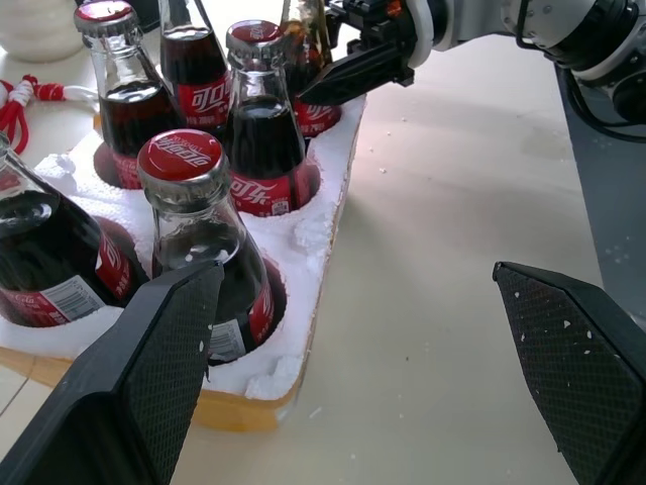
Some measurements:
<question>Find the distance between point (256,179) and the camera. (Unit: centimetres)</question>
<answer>21.1 centimetres from the camera.</answer>
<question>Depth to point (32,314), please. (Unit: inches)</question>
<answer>Depth: 6.4 inches.</answer>
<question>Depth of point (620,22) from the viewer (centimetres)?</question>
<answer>I'd estimate 26.9 centimetres.</answer>
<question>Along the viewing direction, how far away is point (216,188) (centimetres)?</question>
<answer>It's about 12.3 centimetres away.</answer>
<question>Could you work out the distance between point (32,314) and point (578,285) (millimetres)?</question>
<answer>approx 193 millimetres</answer>
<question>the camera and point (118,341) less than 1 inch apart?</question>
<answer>No.</answer>
